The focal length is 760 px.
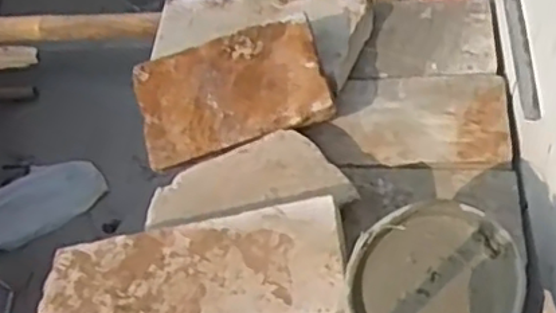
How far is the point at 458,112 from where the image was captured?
1.514m

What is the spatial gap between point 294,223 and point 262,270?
89 mm

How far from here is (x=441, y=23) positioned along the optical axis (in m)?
1.682

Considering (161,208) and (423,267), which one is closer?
(423,267)

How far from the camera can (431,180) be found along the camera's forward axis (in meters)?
1.486

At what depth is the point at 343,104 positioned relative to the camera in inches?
63.42

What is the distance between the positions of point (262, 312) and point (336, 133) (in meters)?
0.505

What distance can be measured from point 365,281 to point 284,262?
0.134 m

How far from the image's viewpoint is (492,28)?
165.8 centimetres

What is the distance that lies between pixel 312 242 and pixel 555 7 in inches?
20.98

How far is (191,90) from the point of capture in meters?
1.543

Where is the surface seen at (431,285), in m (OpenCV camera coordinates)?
(0.229, 0.193, 1.121)

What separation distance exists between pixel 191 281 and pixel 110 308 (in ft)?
0.430

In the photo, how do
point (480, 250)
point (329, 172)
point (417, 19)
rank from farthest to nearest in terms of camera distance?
point (417, 19) → point (329, 172) → point (480, 250)

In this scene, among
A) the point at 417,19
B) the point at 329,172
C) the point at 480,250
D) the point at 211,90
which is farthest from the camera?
the point at 417,19

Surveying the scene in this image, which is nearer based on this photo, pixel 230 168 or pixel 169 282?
pixel 169 282

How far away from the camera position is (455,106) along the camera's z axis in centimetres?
152.0

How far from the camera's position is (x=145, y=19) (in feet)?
7.423

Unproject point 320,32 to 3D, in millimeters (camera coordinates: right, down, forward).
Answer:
(89, -257, 1602)

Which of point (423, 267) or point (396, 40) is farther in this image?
point (396, 40)

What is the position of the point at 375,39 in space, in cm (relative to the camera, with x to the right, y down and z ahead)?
(21.3, -25.6, 167.1)

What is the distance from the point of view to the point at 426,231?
1.155 m

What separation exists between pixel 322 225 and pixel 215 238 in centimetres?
17.6
